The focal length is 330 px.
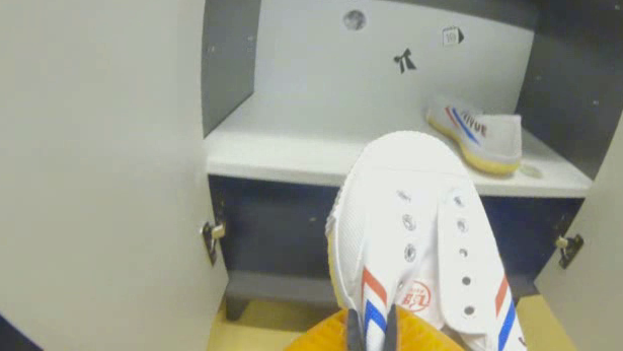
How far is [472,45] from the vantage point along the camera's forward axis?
0.431m

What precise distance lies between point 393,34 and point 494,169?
0.281 m

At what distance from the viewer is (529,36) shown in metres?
0.405

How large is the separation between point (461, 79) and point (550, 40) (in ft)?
0.577

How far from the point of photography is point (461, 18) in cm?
40.8

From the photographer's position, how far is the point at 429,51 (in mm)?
447

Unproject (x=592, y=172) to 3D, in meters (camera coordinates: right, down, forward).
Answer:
(0.358, 0.005, 0.302)

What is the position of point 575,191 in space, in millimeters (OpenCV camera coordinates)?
(319, 30, 299)

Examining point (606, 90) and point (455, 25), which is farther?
point (455, 25)

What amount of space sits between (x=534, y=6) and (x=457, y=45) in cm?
17.0

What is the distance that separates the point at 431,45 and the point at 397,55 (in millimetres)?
57

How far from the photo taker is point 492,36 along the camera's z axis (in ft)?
1.366

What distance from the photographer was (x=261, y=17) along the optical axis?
437mm

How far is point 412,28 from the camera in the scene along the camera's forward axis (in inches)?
16.88

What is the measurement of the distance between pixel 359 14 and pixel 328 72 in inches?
4.48

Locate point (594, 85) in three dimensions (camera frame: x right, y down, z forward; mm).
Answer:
(365, -129, 287)

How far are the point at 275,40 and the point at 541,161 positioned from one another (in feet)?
1.438

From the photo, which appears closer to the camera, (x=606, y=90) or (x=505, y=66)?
(x=606, y=90)

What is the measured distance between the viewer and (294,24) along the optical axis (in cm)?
44.2

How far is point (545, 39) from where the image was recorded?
0.376m
